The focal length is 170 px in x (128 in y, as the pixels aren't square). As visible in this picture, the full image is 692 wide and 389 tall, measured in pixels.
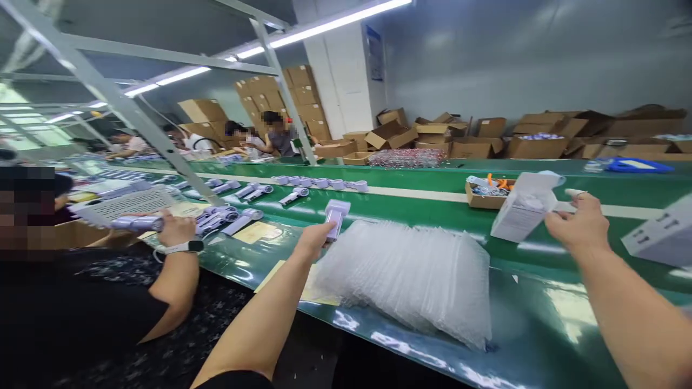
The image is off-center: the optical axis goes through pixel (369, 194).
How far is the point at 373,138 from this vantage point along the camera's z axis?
2.906m

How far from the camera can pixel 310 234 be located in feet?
1.149

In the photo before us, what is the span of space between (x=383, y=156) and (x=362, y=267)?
3.311 feet

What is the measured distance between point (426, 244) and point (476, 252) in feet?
0.426

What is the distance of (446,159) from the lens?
1.163 m

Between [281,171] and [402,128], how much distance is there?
2.155 metres

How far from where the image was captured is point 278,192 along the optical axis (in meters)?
1.038

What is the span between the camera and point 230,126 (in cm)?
201.4

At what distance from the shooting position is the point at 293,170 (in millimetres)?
1685

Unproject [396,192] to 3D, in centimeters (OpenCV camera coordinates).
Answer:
(13.3, -1.2, 82.8)

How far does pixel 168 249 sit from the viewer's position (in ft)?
1.512

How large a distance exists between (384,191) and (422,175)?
1.467 feet

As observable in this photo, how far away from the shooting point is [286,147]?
6.793ft

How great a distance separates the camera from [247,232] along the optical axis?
64.8 cm

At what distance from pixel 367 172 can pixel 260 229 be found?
0.820 meters

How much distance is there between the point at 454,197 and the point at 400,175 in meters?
0.534

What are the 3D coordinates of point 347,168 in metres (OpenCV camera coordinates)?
(-0.164, -0.263, 1.310)

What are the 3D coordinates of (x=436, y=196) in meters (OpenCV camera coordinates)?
(0.300, 0.014, 0.753)
